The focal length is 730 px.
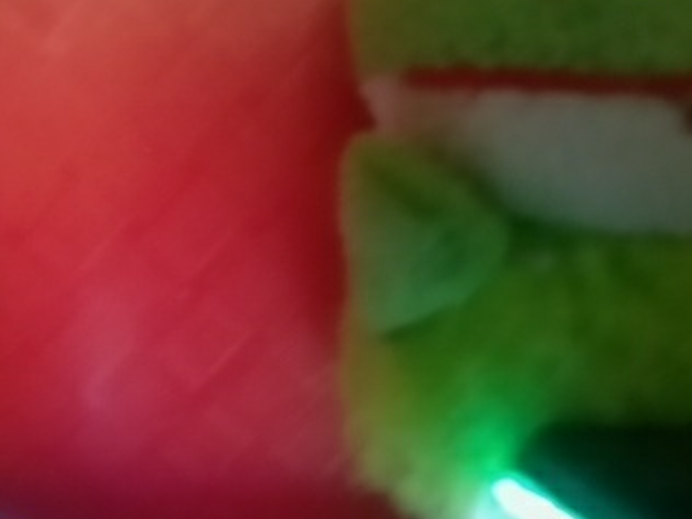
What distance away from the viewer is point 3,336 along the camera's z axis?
2.66 inches

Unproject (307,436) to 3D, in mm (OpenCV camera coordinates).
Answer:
(-4, 18, 73)

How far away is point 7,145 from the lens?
64mm

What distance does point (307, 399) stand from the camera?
72 millimetres

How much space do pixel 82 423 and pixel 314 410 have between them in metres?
0.024

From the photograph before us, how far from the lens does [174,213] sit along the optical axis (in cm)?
6.7

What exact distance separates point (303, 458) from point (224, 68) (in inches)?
1.54

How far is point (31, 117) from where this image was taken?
6.3 cm

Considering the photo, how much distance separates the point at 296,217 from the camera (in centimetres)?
6.8

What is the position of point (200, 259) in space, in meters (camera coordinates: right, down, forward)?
(-0.014, 0.000, 0.068)

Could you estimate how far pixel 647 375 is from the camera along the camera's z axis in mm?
57

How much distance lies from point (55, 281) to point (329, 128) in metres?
0.030

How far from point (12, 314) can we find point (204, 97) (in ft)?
0.093

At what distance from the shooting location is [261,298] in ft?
0.229

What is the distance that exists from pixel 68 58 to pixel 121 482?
43 millimetres

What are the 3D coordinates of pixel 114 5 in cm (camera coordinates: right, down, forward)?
(-2.0, -2.3, 6.2)

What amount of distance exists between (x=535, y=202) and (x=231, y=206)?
27 millimetres

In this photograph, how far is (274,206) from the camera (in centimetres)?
6.8
